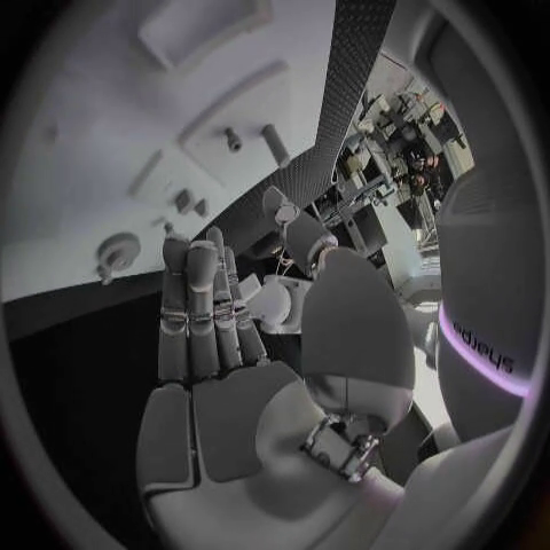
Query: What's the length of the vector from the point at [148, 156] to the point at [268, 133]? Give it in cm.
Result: That's roughly 12.2 cm.
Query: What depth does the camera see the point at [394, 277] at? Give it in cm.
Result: The camera is 252.1 cm from the point at [394, 277].
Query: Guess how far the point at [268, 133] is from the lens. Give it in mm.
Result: Somewhere near 142 mm.
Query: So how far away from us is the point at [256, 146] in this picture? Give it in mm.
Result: The depth is 165 mm.
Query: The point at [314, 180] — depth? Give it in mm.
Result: It's 402 mm away.
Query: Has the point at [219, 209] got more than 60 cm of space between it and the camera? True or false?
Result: False
